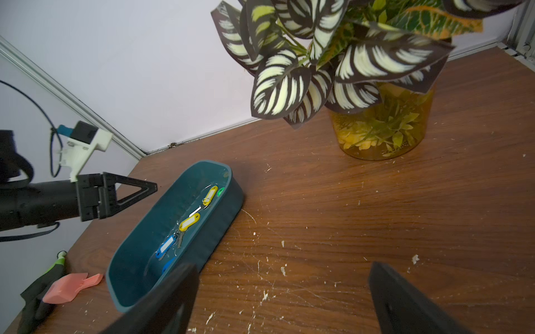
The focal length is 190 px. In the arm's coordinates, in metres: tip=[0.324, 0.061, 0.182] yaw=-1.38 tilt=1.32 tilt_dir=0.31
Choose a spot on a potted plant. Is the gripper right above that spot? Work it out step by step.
Potted plant: at (368, 66)
Where the gripper would land: below the image
Offset right in the image: about 0.075 m
Offset up in the image: about 0.089 m
Image right, in the arm's axes = (cos(yaw), sin(yaw)) = (cos(-1.38), sin(-1.38)) = (0.190, -0.982)
Image up, in the arm's axes = (-sin(yaw), cos(yaw)) = (0.982, 0.190)
Move = offset right * image right + offset up * image up = 0.075 * (0.190, -0.982) + 0.089 * (0.982, 0.190) = (0.102, -0.057) m
New position = tip + move = (0.324, 0.061) + (0.102, -0.057) = (0.426, 0.004) m
Distance to move = sqrt(0.102^2 + (-0.057)^2) = 0.117 m
Lined up (within 0.02 m)? 0.117 >= 0.02, so no
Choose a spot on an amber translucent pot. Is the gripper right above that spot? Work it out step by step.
Amber translucent pot: at (379, 134)
Where the gripper would land: below the image
Offset right in the image: about 0.110 m
Offset up in the image: about 0.199 m
Image right, in the arm's axes = (cos(yaw), sin(yaw)) = (cos(-1.38), sin(-1.38)) = (0.190, -0.982)
Image up, in the arm's axes = (-sin(yaw), cos(yaw)) = (0.982, 0.190)
Move = offset right * image right + offset up * image up = 0.110 * (0.190, -0.982) + 0.199 * (0.982, 0.190) = (0.216, -0.070) m
New position = tip + move = (0.324, 0.061) + (0.216, -0.070) = (0.540, -0.009) m
Distance to move = sqrt(0.216^2 + (-0.070)^2) = 0.227 m
Lined up (within 0.02 m)? 0.227 >= 0.02, so no
